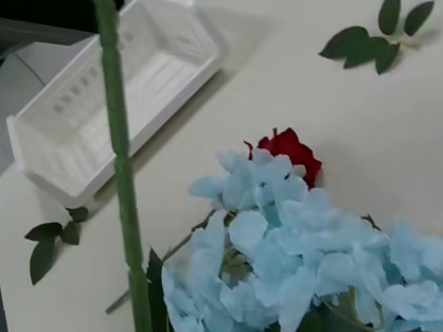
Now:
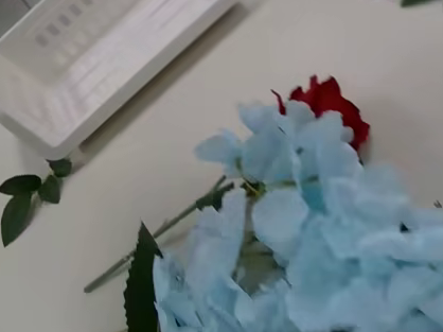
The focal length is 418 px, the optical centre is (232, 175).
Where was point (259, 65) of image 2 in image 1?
[238, 119]
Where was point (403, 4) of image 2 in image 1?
[345, 67]
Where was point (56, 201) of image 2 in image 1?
[76, 242]
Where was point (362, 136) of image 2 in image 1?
[315, 170]
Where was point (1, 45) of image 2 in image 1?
[24, 115]
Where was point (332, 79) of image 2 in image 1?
[289, 129]
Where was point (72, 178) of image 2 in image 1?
[89, 222]
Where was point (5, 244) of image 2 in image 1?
[34, 283]
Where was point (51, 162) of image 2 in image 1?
[70, 210]
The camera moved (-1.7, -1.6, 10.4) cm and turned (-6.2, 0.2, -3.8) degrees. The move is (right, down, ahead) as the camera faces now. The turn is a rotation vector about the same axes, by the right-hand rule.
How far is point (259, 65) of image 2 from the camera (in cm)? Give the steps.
In image 1: (238, 119)
Lens distortion: small
Without the rotation = (238, 119) rotated by (6.2, -0.2, 3.8) degrees = (242, 73)
Disparity in x = 242 − 259 = -17 px
Pixels from centre = 242 − 232 = 10 px
Depth = (focal length × move right − pixels from centre × move ahead) ÷ disparity = (418 × (-1.7) − 10 × 10.4) ÷ (-17) = (-710.6 − 104) ÷ (-17) = -814.6 ÷ (-17) = 47.9 cm
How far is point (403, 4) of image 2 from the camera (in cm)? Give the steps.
In image 1: (345, 67)
Lens distortion: small
Without the rotation = (345, 67) rotated by (6.2, -0.2, 3.8) degrees = (356, 25)
Disparity in x = 356 − 403 = -47 px
Pixels from centre = 356 − 232 = 124 px
Depth = (focal length × move right − pixels from centre × move ahead) ÷ disparity = (418 × (-1.7) − 124 × 10.4) ÷ (-47) = (-710.6 − 1289.6) ÷ (-47) = -2000.2 ÷ (-47) = 42.6 cm
